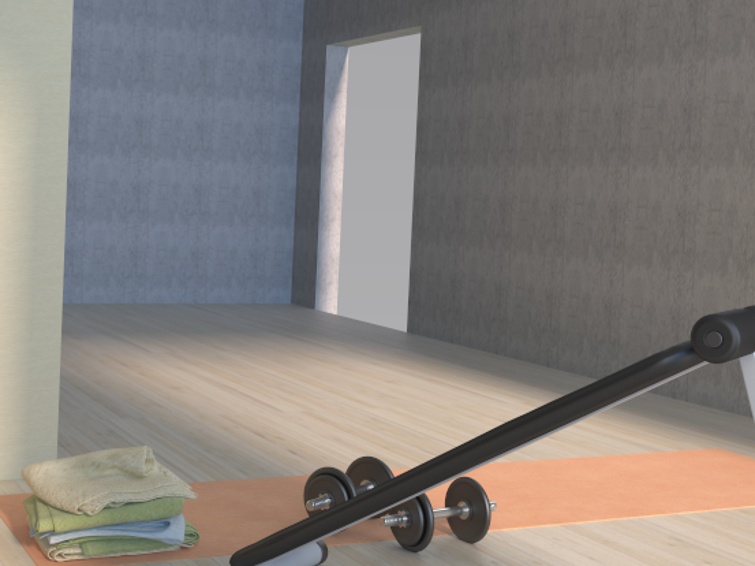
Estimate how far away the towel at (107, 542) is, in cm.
314.6
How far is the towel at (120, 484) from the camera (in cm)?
312.4
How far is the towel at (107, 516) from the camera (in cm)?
310.1
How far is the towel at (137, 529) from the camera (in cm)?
312.1
